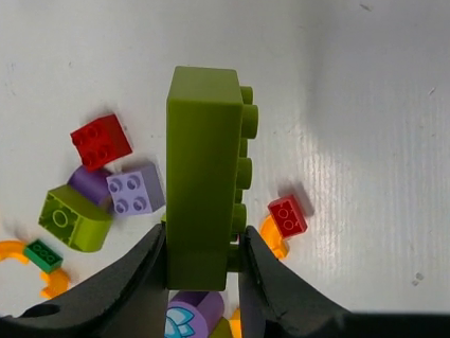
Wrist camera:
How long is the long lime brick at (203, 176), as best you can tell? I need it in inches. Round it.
roughly 3 inches
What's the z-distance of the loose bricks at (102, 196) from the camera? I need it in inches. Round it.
roughly 12 inches
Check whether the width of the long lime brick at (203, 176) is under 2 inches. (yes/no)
yes
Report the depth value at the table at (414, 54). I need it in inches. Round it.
roughly 9 inches
